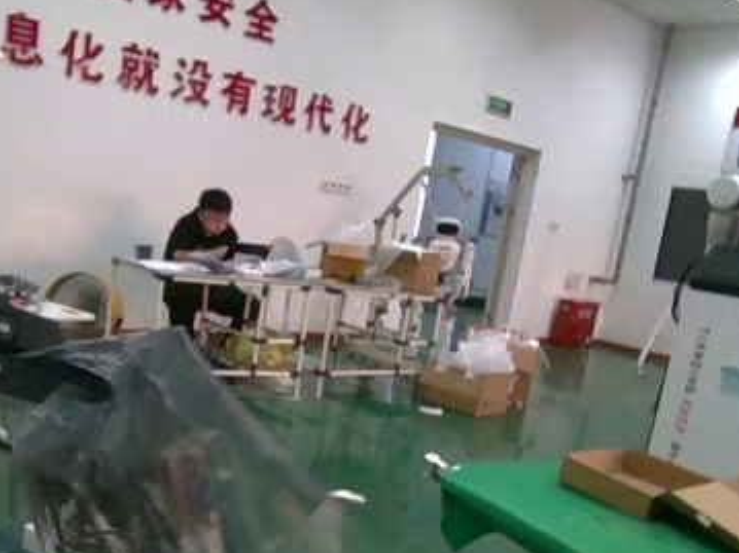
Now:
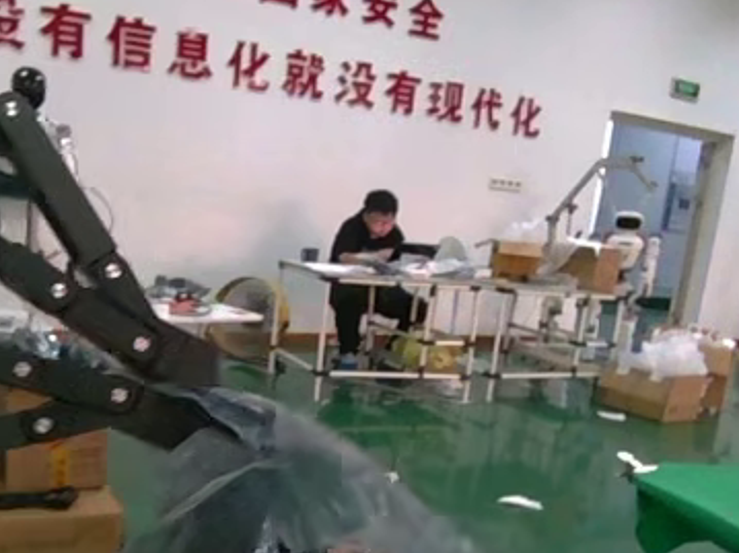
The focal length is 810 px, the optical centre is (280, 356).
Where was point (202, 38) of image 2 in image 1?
[34, 24]
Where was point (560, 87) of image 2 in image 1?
[387, 96]
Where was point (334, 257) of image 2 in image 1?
[168, 255]
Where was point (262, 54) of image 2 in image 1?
[96, 45]
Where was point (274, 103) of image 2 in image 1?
[109, 96]
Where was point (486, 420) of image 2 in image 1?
[316, 416]
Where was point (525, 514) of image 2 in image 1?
[352, 507]
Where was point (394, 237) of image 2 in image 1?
[228, 236]
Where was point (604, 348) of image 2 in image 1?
[425, 346]
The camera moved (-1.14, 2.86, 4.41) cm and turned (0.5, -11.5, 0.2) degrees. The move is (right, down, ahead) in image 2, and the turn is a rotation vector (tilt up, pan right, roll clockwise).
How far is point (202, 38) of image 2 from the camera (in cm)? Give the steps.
Same point in image 1: (34, 24)
Lens distortion: small
With the camera's turn undone = (34, 24) rotated by (-0.5, 11.5, -0.2) degrees = (203, 46)
Parallax in y = 46 - 38 = 8 px, too small to triangulate
Depth: about 545.7 cm
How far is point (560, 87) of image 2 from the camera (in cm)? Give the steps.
Same point in image 1: (387, 96)
Lens distortion: small
With the camera's turn undone = (387, 96) rotated by (-0.5, 11.5, -0.2) degrees = (558, 91)
Parallax in y = 91 - 87 = 4 px, too small to triangulate
Depth: about 682.1 cm
